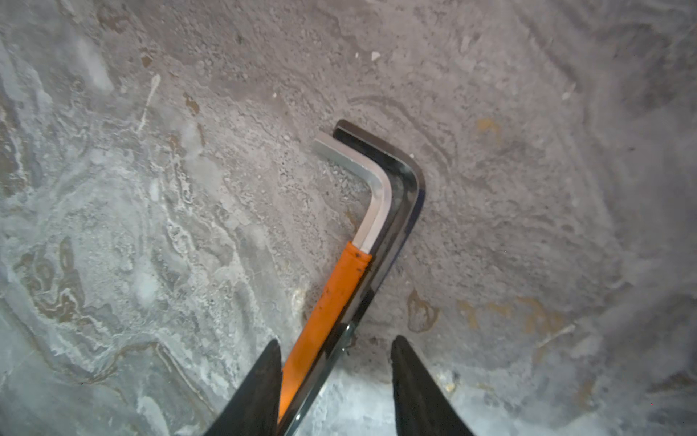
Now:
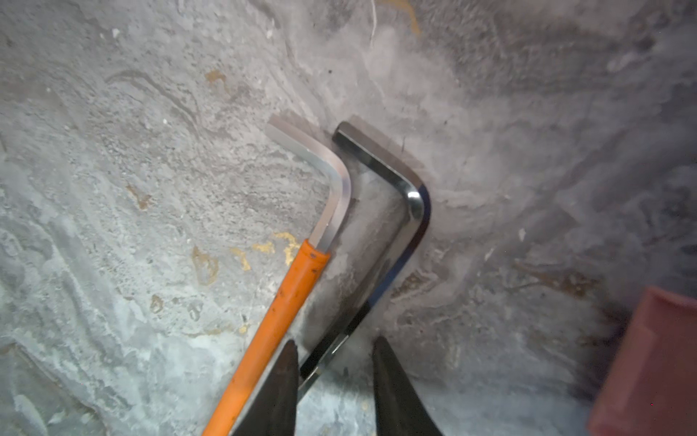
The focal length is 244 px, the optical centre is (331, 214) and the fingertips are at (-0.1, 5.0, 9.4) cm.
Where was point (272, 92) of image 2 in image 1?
[554, 155]
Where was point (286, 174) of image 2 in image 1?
[549, 241]
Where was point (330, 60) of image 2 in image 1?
[634, 137]
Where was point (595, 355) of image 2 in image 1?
out of view
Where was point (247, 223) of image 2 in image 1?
[486, 280]
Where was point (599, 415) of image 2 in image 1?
out of view
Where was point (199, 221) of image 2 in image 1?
[426, 265]
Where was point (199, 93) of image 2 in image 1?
[462, 137]
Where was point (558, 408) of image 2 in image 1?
out of view
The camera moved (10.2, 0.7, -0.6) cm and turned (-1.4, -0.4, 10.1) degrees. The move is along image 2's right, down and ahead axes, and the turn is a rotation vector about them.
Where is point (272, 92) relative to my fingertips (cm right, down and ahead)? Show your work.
In image 1: (554, 155)
Lens distortion: small
Without the rotation = (554, 155) rotated by (1.4, 0.4, -10.1) degrees = (544, 109)
Disparity in x = 544 − 272 = 272 px
Pixels from centre = 544 − 331 = 213 px
Depth = (focal length × move right − pixels from centre × move ahead) / disparity = (244 × 10.2 − 213 × (-0.6)) / 272 = (2488.8 − (-127.8)) / 272 = 2616.6 / 272 = 9.6 cm
Right of the camera ≈ -2.3 cm
Down from the camera ≈ -4.5 cm
Offset = (right, down, depth) − fingertips = (-2.3, -4.5, 9.6) − (-0.1, 5.0, 9.4) = (-2.2, -9.5, 0.2) cm
Is that point where the fingertips would close? no
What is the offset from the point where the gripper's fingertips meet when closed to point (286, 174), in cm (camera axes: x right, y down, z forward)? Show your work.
In image 1: (549, 241)
Lens distortion: small
Without the rotation = (549, 241) rotated by (1.4, 0.4, -10.1) degrees = (553, 196)
Disparity in x = 553 − 286 = 267 px
Pixels from centre = 553 − 331 = 222 px
Depth = (focal length × move right − pixels from centre × move ahead) / disparity = (244 × 10.2 − 222 × (-0.6)) / 267 = (2488.8 − (-133.2)) / 267 = 2622 / 267 = 9.8 cm
Right of the camera = (x − centre x) × depth / focal length = (286 − 331) × 9.8 / 244 = -1.8 cm
Down from the camera = (y − centre y) × depth / focal length = (174 − 214) × 9.8 / 244 = -1.6 cm
Offset = (right, down, depth) − fingertips = (-1.8, -1.6, 9.8) − (-0.1, 5.0, 9.4) = (-1.7, -6.6, 0.4) cm
Is that point where the fingertips would close? no
